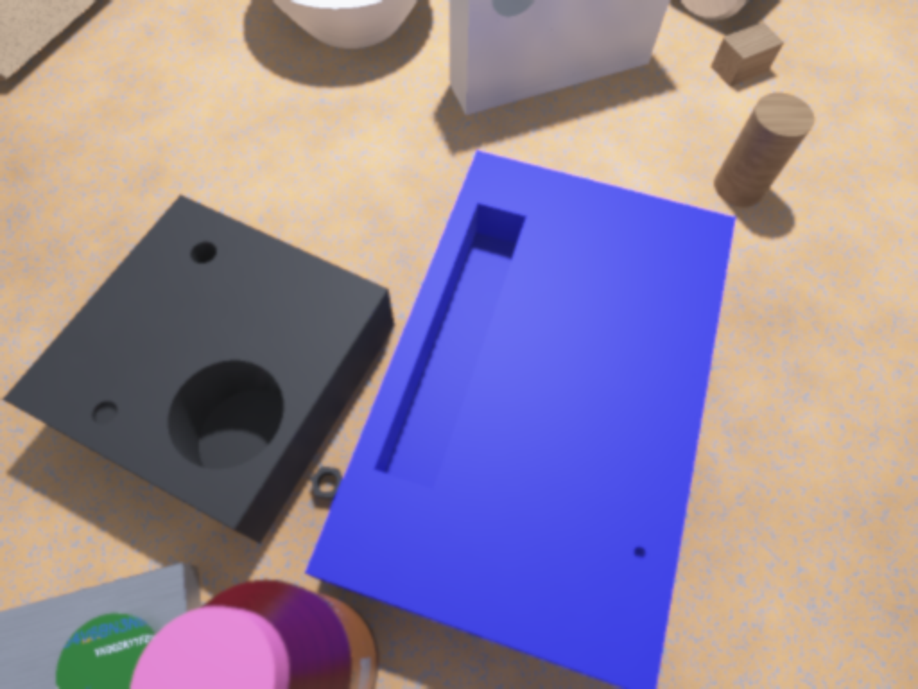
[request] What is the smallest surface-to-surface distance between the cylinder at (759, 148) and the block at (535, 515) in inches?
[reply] 1.4
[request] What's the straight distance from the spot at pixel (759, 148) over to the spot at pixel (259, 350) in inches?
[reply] 10.0
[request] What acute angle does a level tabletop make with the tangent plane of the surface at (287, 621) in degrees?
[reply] 66
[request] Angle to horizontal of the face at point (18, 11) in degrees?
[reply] 60
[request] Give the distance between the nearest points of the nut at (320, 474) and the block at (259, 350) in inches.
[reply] 0.2
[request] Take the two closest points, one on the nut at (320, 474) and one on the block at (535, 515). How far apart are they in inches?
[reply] 0.2
